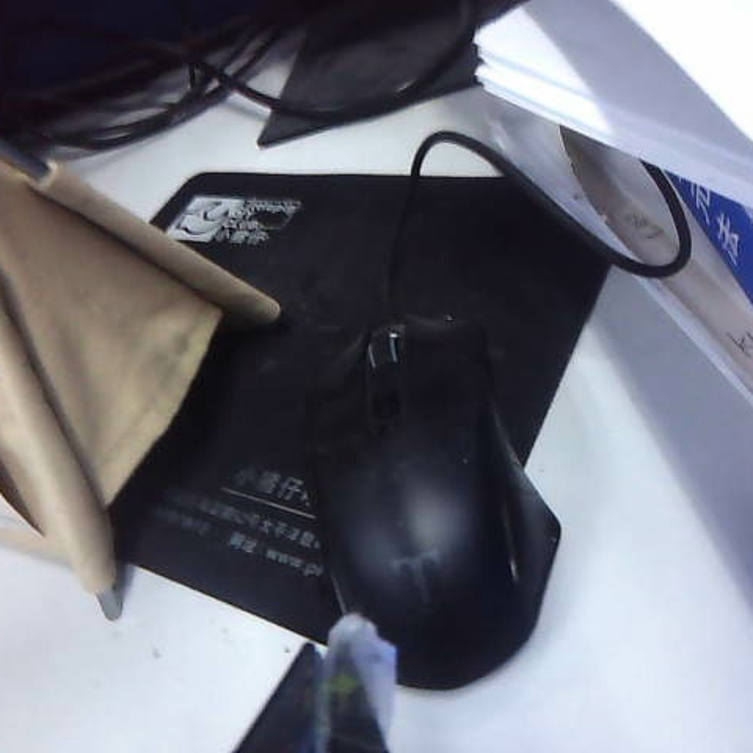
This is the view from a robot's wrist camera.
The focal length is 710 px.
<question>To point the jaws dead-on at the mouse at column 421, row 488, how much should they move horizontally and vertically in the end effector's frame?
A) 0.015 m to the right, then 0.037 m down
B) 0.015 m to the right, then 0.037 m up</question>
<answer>A) 0.015 m to the right, then 0.037 m down</answer>
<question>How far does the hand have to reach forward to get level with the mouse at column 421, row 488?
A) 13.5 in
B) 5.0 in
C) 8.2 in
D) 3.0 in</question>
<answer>D) 3.0 in</answer>
